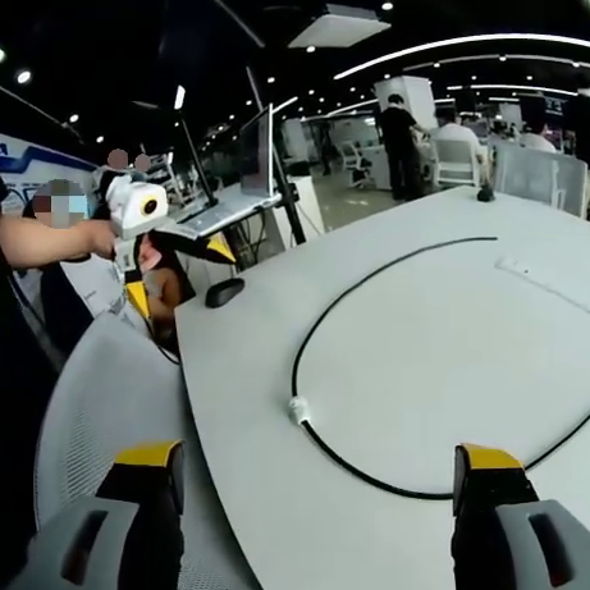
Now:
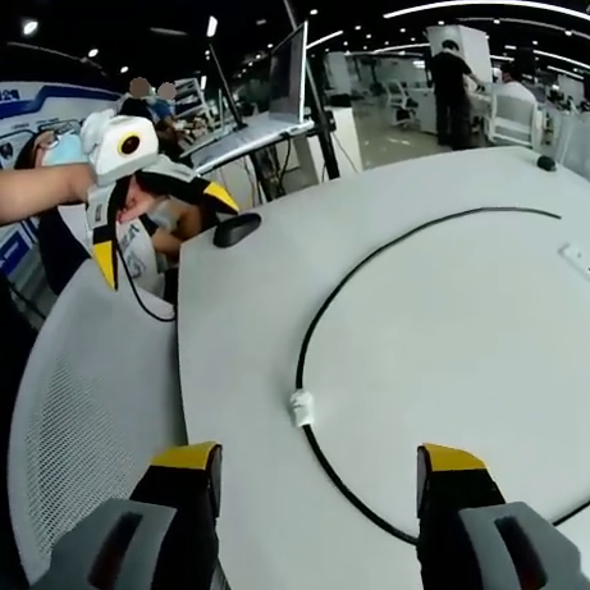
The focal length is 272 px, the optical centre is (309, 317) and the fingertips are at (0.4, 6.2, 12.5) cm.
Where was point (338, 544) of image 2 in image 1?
[348, 510]
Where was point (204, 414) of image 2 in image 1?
[216, 429]
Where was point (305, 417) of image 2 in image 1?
[302, 415]
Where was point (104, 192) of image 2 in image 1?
[128, 244]
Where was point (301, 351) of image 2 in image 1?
[292, 371]
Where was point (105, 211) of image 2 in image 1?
[132, 259]
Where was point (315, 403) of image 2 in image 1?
[309, 404]
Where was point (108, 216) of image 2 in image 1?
[135, 263]
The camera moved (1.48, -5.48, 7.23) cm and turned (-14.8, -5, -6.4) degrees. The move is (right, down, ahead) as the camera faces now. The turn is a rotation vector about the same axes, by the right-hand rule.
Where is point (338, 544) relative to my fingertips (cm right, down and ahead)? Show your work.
Match in image 1: (348, 510)
Lens distortion: too large to triangulate
Estimated depth ≈ 15.0 cm
Right of the camera ≈ 2.1 cm
Down from the camera ≈ 17.1 cm
Offset = (right, down, depth) - fingertips = (2.1, 17.1, 15.0) - (0.4, 6.2, 12.5) = (1.7, 10.9, 2.5) cm
Between the fingers? no
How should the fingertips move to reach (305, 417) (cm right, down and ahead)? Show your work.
Match in image 1: (302, 415)
Lens distortion: small
Corrected for the turn = (302, 415) rotated by (14.8, 5, 6.4) degrees = (319, 341)
Disparity in y = 341 - 417 = -76 px
Pixels from centre = 341 - 317 = 24 px
Depth = (focal length * move down - pixels from centre * move ahead) / disparity = (272 * (-5.48) - 24 * 7.23) / (-76) = (-1490.56 - 173.52) / (-76) = -1664.08 / (-76) = 21.9 cm
Right of the camera ≈ -0.3 cm
Down from the camera ≈ 8.5 cm
Offset = (right, down, depth) - fingertips = (-0.3, 8.5, 21.9) - (0.4, 6.2, 12.5) = (-0.7, 2.3, 9.4) cm
Between the fingers? no
